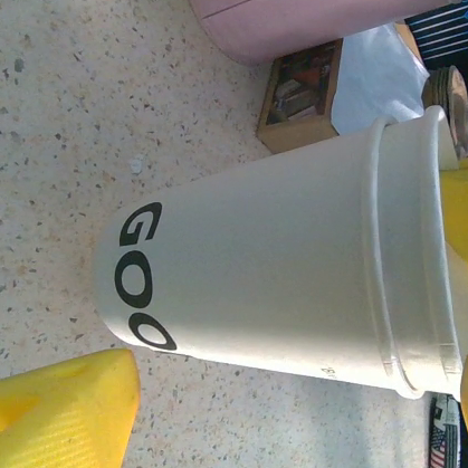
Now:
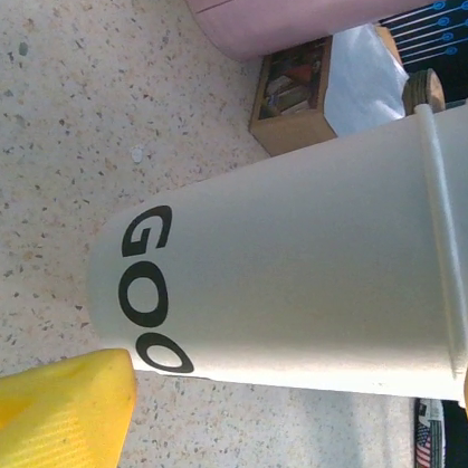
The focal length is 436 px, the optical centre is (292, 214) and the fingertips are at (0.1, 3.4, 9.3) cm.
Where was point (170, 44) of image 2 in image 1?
[173, 51]
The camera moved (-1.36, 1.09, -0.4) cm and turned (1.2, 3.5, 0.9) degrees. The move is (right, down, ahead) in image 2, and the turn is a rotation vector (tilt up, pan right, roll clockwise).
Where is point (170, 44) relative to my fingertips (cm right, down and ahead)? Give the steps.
Match in image 1: (173, 51)
Lens distortion: small
Corrected for the turn = (173, 51) rotated by (-1.2, -3.5, -0.9) degrees = (142, 60)
Parallax in x = 142 - 170 = -28 px
Pixels from centre = 142 - 292 = -150 px
Depth = (focal length * move right - pixels from centre * move ahead) / parallax = (436 * (-1.36) - (-150) * (-0.4)) / (-28) = (-592.96 - 60) / (-28) = -652.96 / (-28) = 23.3 cm
Right of the camera = (x - centre x) * depth / focal length = (170 - 292) * 23.3 / 436 = -6.5 cm
Down from the camera = (y - centre y) * depth / focal length = (44 - 214) * 23.3 / 436 = -9.1 cm
Offset = (right, down, depth) - fingertips = (-6.5, -9.1, 23.3) - (0.1, 3.4, 9.3) = (-6.6, -12.5, 14.0) cm
Between the fingers? no
